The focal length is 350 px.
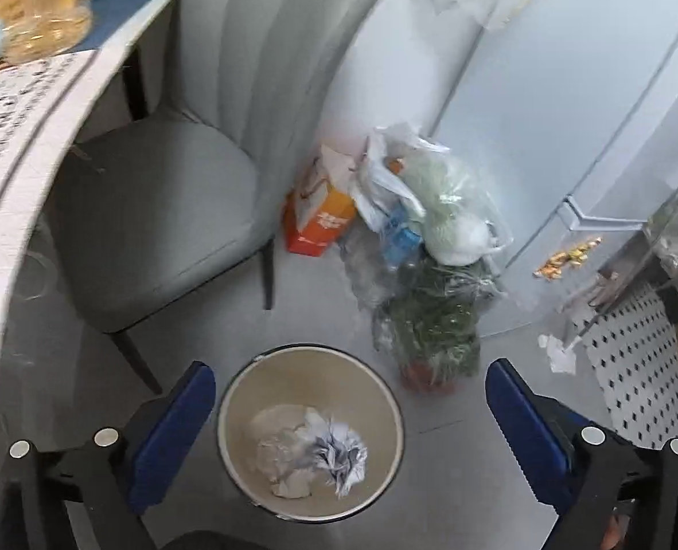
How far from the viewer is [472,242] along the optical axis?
717 millimetres

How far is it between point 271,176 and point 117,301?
11.30 inches

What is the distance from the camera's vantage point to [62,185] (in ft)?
1.603

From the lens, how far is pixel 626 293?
1.053 m

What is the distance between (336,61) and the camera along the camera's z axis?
0.361m

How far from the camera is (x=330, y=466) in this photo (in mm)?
568

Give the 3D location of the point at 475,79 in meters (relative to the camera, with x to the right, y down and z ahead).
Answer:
(0.356, -0.512, 0.770)

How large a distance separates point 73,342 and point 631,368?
2.150 meters

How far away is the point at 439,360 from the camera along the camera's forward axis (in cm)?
81.4

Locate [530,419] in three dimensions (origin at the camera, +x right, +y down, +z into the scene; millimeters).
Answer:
(51, 39, 79)

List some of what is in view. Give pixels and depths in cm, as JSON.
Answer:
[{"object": "grey chair", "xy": [189, 187], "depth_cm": 55.7}, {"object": "white tissue", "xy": [277, 442], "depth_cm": 57.7}, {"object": "fridge", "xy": [607, 72], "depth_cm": 42.9}, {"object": "crumpled printed paper", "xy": [341, 450], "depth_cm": 58.1}, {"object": "orange box", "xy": [318, 221], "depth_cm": 96.0}, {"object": "cream round bin", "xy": [234, 404], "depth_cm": 42.8}]

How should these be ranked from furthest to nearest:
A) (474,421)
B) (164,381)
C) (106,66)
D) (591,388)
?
(591,388), (474,421), (164,381), (106,66)

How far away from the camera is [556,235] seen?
0.635 metres

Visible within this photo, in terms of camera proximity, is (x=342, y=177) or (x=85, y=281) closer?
(x=85, y=281)

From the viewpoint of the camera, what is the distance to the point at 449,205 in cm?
72.6

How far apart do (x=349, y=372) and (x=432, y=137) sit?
79.6 centimetres

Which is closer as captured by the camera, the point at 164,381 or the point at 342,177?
the point at 164,381

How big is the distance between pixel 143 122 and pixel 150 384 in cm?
57.6
